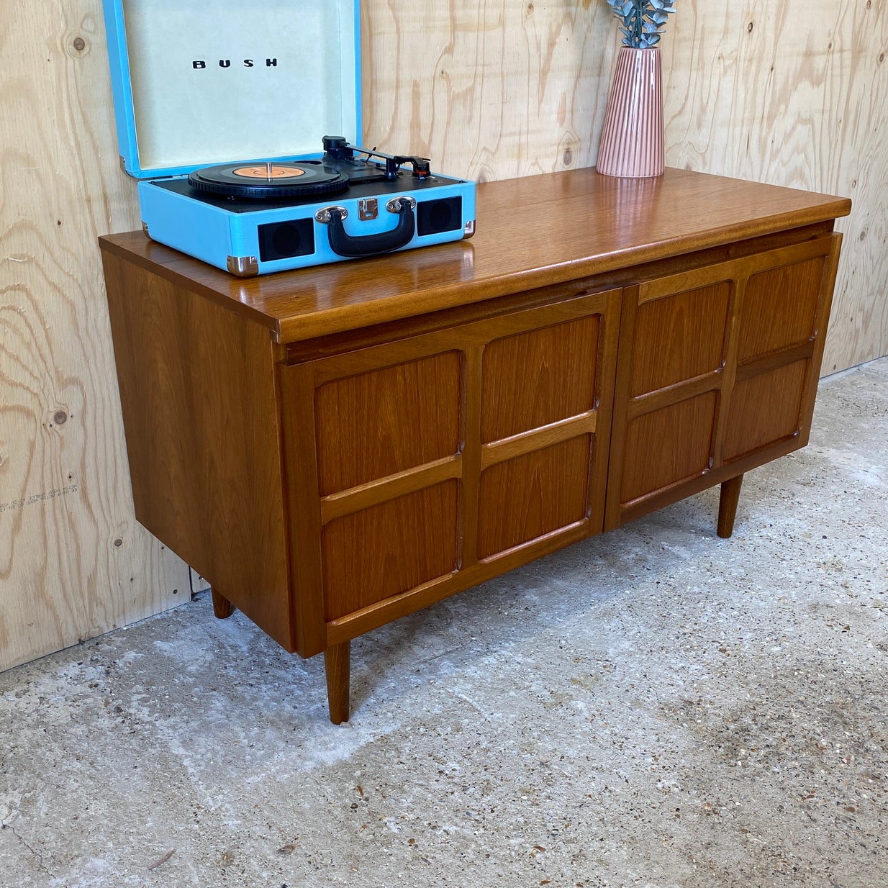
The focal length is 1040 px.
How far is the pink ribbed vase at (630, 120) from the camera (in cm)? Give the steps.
Edge pixels: (631, 47), (628, 177)
Actual size ≈ 28.9 cm
Size in the image = √((631 - 628)² + (177 - 47)²) = 130 px
Depth = focal length · actual size / size in the image = 1040 · 28.9 / 130 = 231.2 cm
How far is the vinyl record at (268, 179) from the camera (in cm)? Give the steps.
Edge pixels: (188, 182), (348, 178)
Actual size ≈ 24.7 cm
Size in the image = √((348 - 188)² + (182 - 178)²) = 160 px
Depth = focal length · actual size / size in the image = 1040 · 24.7 / 160 = 160.6 cm
